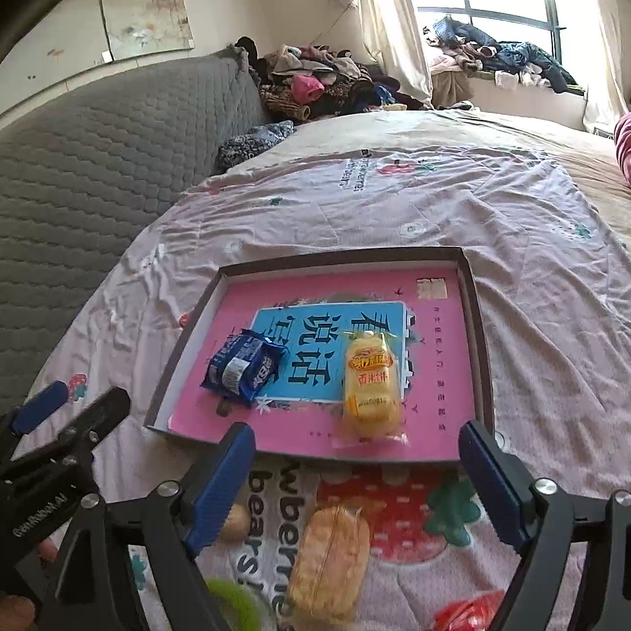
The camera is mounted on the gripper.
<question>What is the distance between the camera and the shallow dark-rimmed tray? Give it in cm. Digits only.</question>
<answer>25.4</answer>
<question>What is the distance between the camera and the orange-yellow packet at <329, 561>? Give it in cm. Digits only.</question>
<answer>15.0</answer>
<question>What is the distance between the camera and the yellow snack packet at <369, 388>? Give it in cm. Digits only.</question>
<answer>22.1</answer>
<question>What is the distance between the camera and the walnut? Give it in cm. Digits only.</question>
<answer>18.5</answer>
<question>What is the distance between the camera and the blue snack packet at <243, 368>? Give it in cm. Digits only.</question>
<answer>25.5</answer>
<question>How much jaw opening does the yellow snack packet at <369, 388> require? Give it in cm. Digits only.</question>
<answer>4.2</answer>
